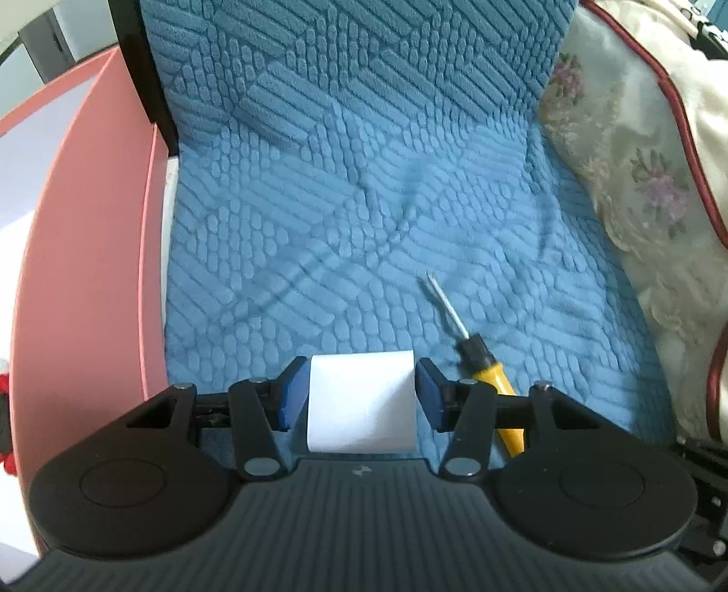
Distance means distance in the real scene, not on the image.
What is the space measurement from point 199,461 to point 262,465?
1.4cm

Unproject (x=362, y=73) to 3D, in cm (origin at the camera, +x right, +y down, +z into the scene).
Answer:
(-0.1, -16.8, 23.3)

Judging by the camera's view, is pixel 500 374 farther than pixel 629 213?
No

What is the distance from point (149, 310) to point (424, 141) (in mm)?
247

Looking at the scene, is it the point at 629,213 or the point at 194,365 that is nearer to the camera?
the point at 194,365

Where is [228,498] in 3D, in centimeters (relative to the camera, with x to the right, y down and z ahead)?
(-2.5, 4.0, 5.1)

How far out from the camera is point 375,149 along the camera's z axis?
257 mm

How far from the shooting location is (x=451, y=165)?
0.264 m

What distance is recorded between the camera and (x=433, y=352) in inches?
7.74

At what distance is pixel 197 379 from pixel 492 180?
0.873 ft

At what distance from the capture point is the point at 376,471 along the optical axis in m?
0.061

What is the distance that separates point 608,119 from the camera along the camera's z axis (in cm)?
21.4

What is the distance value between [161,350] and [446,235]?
0.665ft

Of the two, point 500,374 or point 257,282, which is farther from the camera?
point 257,282

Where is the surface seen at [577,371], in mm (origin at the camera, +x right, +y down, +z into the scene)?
(146, 59, 197)

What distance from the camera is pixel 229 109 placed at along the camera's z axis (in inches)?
9.19

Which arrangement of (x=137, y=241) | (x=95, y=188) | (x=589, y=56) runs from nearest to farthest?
(x=95, y=188) → (x=137, y=241) → (x=589, y=56)

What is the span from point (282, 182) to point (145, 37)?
16.6 centimetres

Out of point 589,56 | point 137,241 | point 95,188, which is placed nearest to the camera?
point 95,188

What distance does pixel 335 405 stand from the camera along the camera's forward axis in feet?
0.442

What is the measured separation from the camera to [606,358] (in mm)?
201

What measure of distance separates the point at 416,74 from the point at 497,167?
0.105 m

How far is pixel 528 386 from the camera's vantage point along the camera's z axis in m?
0.191
